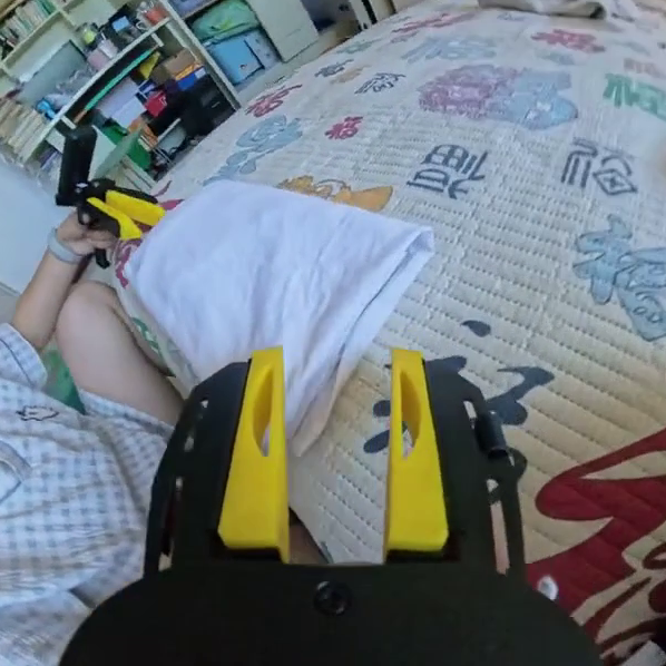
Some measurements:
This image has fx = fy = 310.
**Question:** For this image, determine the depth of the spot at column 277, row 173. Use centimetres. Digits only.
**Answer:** 38.9

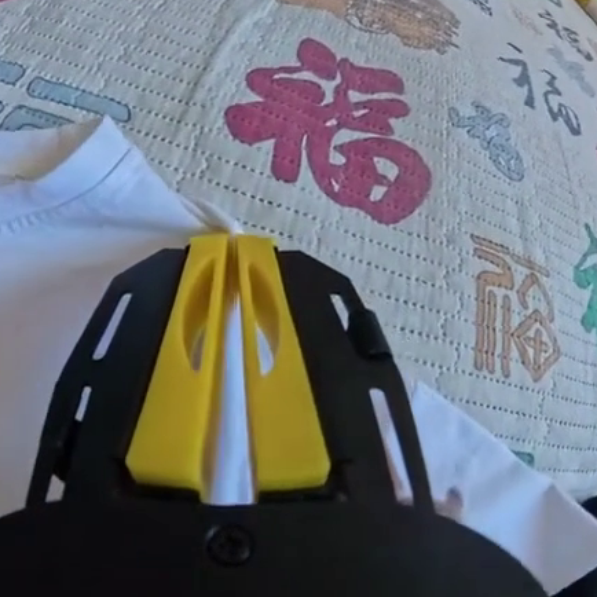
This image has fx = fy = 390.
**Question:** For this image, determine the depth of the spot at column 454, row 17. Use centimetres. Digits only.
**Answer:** 34.2

